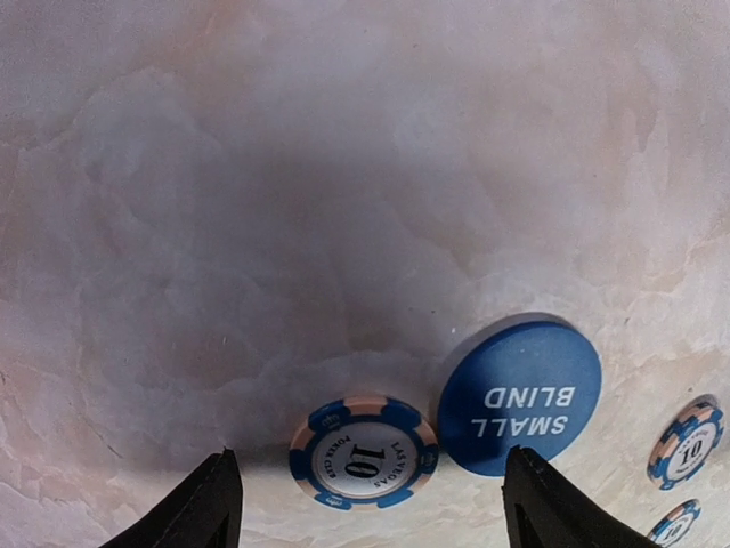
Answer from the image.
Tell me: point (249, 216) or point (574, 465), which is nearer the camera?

point (249, 216)

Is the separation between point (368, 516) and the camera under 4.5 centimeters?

Nope

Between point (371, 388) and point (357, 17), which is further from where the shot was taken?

point (371, 388)

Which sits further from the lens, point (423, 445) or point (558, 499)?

point (423, 445)

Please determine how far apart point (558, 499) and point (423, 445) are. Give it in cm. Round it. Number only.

4

